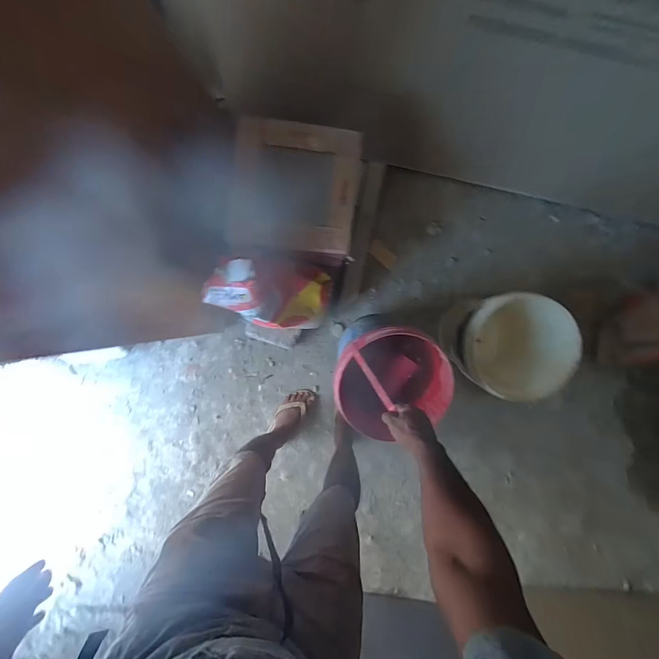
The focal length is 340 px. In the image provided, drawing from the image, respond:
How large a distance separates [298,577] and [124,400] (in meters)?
0.998

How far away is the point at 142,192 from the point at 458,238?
3.388 feet

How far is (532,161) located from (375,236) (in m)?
0.573

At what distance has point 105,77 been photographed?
60.7cm

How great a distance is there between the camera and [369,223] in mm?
1216

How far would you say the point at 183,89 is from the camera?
72.8 centimetres

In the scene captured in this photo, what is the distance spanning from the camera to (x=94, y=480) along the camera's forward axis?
4.203 feet

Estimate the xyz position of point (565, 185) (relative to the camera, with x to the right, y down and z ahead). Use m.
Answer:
(0.828, -0.508, 1.215)

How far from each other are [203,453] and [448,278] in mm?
1133

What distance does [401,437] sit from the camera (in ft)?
2.146

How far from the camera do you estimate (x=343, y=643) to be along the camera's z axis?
1.781ft

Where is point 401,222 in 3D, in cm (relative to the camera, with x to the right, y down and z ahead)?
(25.4, -38.1, 122.2)

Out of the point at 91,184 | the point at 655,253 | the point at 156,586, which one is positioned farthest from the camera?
the point at 655,253

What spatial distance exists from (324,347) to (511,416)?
80.8 centimetres

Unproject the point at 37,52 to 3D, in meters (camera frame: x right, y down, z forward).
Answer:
(-0.440, -0.417, 0.505)

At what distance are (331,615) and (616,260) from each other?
141.7 centimetres

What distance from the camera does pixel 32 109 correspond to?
1.681 ft

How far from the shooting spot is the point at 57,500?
128.4 centimetres

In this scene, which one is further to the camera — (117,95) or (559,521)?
(559,521)

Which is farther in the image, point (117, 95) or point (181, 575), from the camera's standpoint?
point (117, 95)

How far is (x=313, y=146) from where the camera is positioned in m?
0.806

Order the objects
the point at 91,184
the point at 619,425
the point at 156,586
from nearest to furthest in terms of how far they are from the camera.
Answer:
the point at 156,586 < the point at 91,184 < the point at 619,425

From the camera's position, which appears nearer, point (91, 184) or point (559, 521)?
point (91, 184)
